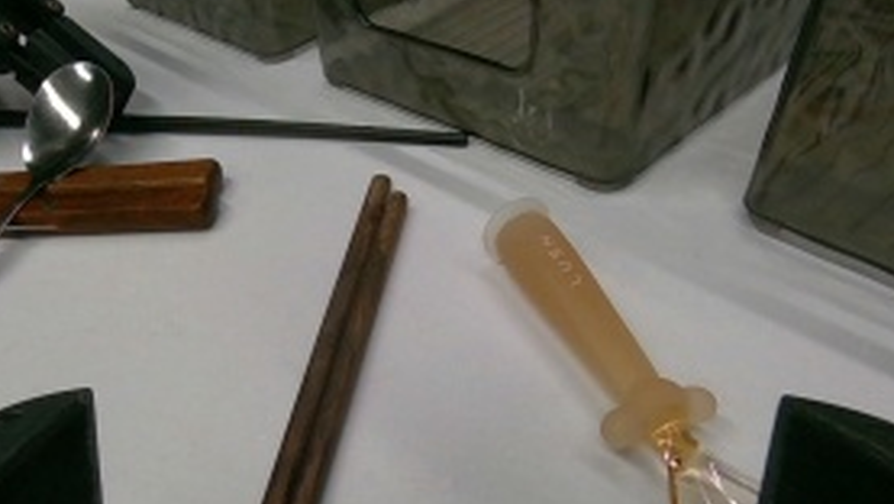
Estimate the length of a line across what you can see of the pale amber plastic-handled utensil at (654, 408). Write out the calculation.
Physical size ~ 2.1 cm
Endpoints: (608, 445), (682, 387)
Apparent size = sqrt((682 - 608)**2 + (445 - 387)**2) = 94 px
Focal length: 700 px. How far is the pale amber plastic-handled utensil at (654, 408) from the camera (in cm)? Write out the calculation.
Distance from the camera = focal length * physical size / apparent size = 700 * 2.1 / 94 = 15.6 cm
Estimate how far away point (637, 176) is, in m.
0.23
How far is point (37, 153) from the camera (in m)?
0.26
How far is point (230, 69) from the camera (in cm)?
33.1
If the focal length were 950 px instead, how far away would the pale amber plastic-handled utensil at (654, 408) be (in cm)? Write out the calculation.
Distance from the camera = focal length * physical size / apparent size = 950 * 2.1 / 94 = 21.2 cm
